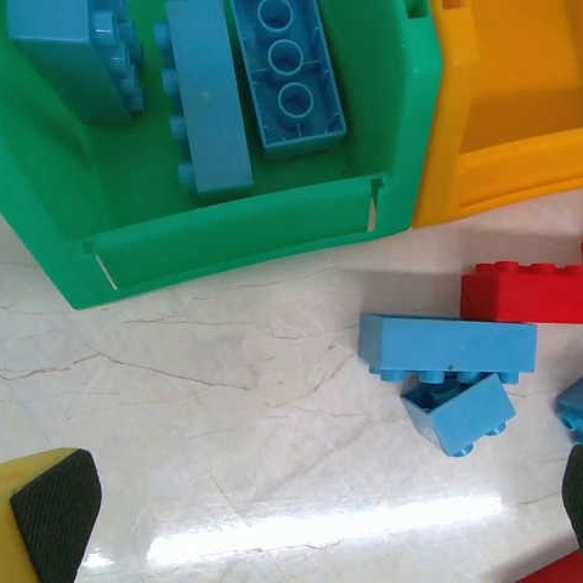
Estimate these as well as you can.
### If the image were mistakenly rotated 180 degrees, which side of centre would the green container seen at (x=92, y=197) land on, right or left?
right

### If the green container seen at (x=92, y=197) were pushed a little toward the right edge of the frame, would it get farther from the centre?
no

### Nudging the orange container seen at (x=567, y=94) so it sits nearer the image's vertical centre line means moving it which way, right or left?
left

